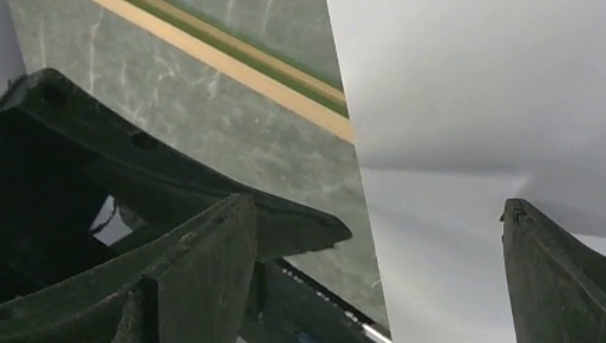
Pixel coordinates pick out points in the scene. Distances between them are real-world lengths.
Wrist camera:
How far do you reckon the point at (219, 250) is from the point at (3, 7)? Round it.
Answer: about 64 cm
How much distance separates the camera from the point at (186, 102)? Round it.
Answer: about 48 cm
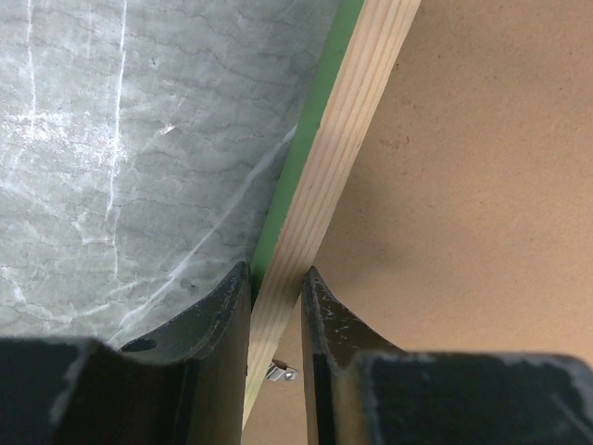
How far do you reckon the point at (399, 278) is from the point at (508, 196)? Round it.
Answer: about 6 cm
How much distance separates the camera from the point at (367, 121)? Round it.
Answer: about 12 cm
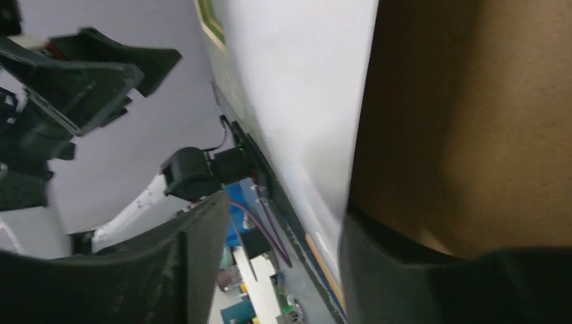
How far do you reckon the point at (206, 218) is from the point at (544, 75)? Round it.
Answer: about 11 cm
How much distance separates the camera from the point at (544, 75)? Round it.
Answer: about 7 cm
